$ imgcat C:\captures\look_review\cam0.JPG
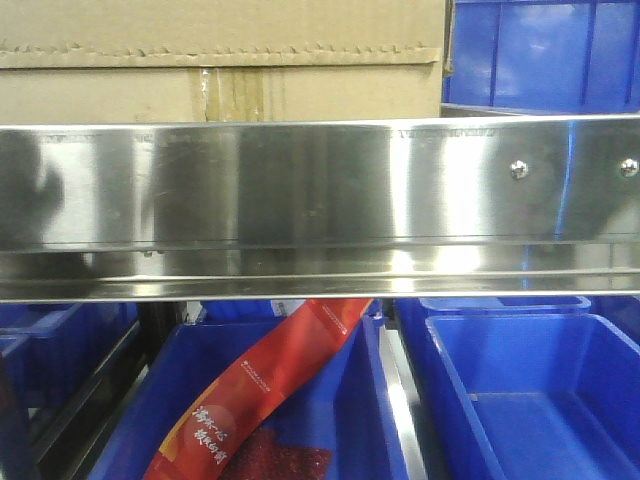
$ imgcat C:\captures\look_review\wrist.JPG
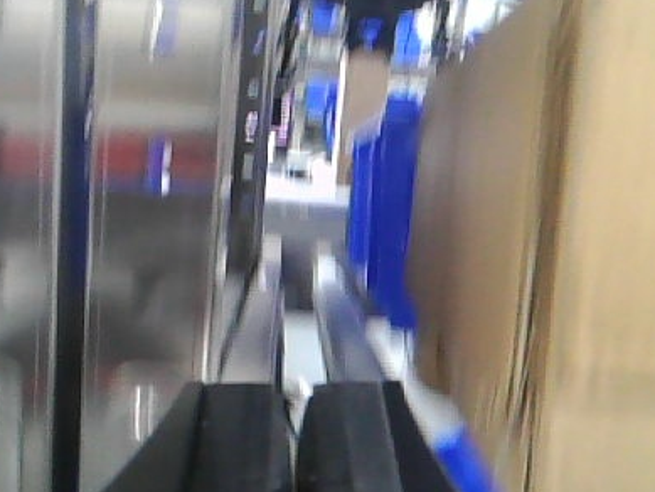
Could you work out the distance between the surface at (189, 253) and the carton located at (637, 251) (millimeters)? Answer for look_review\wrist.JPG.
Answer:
151
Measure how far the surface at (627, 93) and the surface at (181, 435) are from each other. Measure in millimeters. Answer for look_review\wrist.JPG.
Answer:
230
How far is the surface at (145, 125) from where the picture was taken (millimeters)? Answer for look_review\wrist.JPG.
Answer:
275
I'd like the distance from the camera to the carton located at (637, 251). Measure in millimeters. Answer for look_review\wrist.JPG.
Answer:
287
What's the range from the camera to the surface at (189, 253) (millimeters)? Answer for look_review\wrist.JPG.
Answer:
285
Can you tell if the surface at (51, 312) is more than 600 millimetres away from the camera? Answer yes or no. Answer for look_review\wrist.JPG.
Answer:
No
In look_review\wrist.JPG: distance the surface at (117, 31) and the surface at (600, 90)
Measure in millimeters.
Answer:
162
